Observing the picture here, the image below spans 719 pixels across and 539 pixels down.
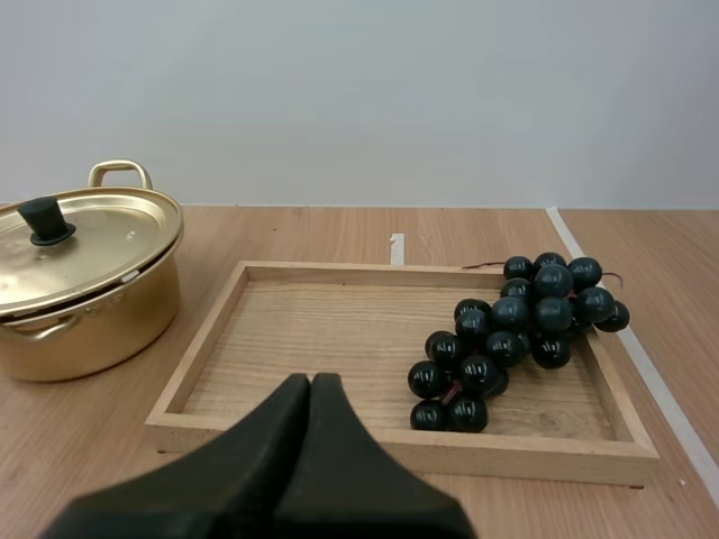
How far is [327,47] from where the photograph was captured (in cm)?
39.8

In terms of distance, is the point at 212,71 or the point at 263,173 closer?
the point at 212,71

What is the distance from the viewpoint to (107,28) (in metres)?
0.403

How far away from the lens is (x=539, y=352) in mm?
246

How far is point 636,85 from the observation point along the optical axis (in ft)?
1.291

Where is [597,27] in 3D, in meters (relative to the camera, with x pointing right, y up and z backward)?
(0.202, 0.213, -0.371)

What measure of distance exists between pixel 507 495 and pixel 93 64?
506 mm

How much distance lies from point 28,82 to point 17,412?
35.1cm

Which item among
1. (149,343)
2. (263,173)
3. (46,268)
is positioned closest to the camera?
(46,268)

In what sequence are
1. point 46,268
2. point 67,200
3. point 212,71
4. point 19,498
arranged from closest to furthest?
point 19,498 → point 46,268 → point 67,200 → point 212,71

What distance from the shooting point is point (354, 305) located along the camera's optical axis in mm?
329

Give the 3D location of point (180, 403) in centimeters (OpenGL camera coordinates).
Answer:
(-10.6, -7.6, -25.2)

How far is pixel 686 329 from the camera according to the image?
1.007ft

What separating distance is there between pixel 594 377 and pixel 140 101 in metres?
0.472

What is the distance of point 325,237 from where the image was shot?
1.410 ft

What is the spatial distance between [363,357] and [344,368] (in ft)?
0.050

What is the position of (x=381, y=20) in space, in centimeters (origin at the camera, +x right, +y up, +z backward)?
(1.7, 22.4, -38.2)

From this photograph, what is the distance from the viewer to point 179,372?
0.259 metres

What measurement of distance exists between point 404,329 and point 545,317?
3.85 inches

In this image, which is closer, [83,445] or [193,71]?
[83,445]

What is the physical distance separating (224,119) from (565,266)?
0.353 meters

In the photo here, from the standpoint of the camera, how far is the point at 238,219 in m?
0.469

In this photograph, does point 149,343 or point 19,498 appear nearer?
point 19,498
